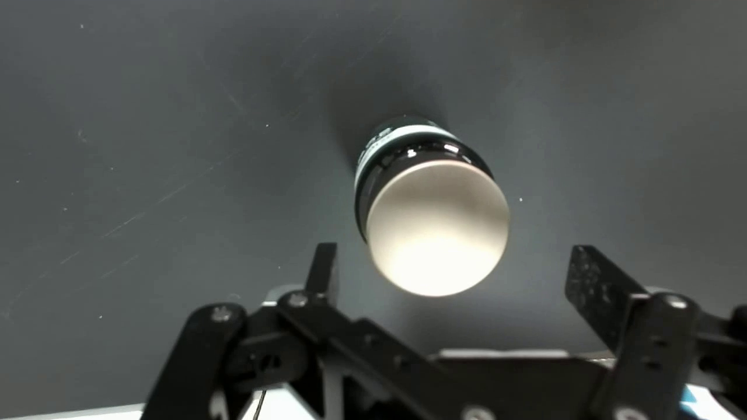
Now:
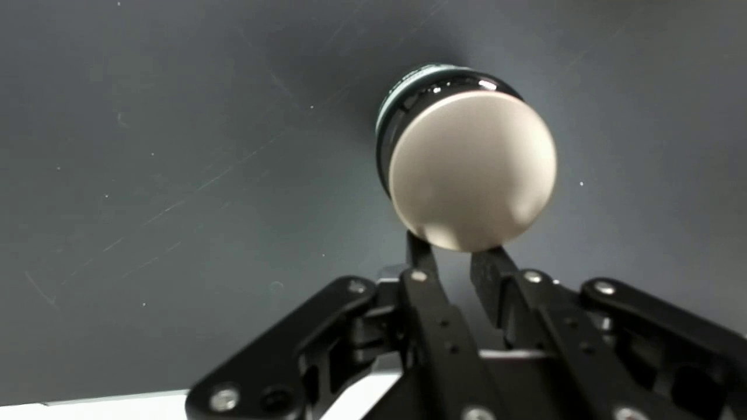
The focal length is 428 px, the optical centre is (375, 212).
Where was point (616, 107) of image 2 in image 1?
[551, 127]
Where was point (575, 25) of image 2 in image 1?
[510, 53]
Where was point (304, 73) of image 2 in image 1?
[261, 93]
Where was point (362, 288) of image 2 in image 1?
on the gripper
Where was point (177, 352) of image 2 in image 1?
[135, 365]
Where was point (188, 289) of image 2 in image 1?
[147, 302]
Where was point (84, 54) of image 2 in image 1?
[46, 72]
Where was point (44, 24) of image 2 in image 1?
[5, 43]
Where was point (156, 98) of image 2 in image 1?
[116, 115]
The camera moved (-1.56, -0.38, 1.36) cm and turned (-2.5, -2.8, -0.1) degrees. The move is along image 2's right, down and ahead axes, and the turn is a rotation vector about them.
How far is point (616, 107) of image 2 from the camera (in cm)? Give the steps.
Same point in image 1: (551, 127)
Lens distortion: small
Without the rotation = (551, 127) rotated by (2.5, 2.8, 0.1) degrees = (578, 106)
Disparity in x = 578 - 616 = -38 px
Pixels from centre = 578 - 375 = 203 px
Depth = (focal length × move right - pixels from centre × move ahead) / disparity = (428 × (-1.56) - 203 × 1.36) / (-38) = (-667.68 - 276.08) / (-38) = -943.76 / (-38) = 24.8 cm
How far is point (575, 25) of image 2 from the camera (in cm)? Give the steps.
Same point in image 1: (510, 53)
Lens distortion: small
Without the rotation = (510, 53) rotated by (2.5, 2.8, 0.1) degrees = (536, 29)
Disparity in x = 536 - 575 = -39 px
Pixels from centre = 536 - 375 = 161 px
Depth = (focal length × move right - pixels from centre × move ahead) / disparity = (428 × (-1.56) - 161 × 1.36) / (-39) = (-667.68 - 218.96) / (-39) = -886.64 / (-39) = 22.7 cm
